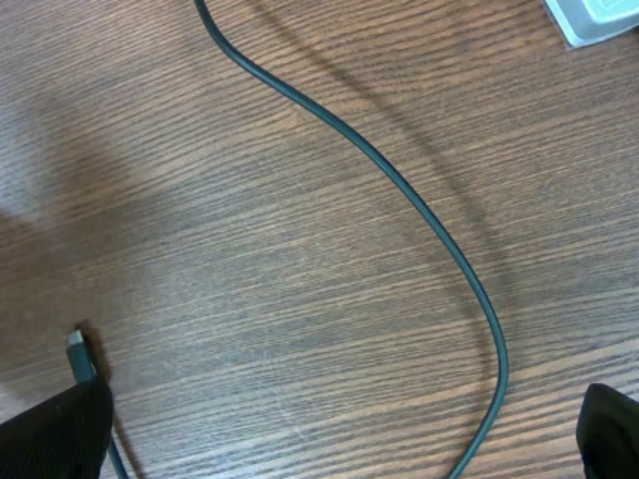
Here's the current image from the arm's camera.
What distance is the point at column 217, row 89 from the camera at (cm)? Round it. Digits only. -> 21
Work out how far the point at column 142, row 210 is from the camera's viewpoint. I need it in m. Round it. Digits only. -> 0.22
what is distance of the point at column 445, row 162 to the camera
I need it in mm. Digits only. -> 195
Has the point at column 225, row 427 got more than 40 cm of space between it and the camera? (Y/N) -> N.
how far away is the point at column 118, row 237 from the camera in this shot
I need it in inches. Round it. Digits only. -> 9
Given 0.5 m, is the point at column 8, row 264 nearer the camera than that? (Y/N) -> Y.
